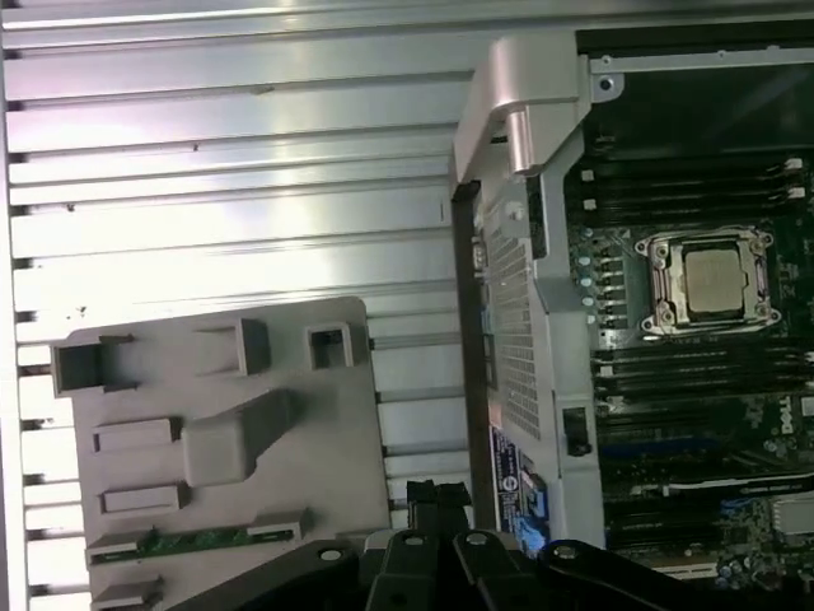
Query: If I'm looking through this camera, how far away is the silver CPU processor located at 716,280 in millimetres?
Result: 354
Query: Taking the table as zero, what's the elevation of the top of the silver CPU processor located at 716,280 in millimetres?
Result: 20
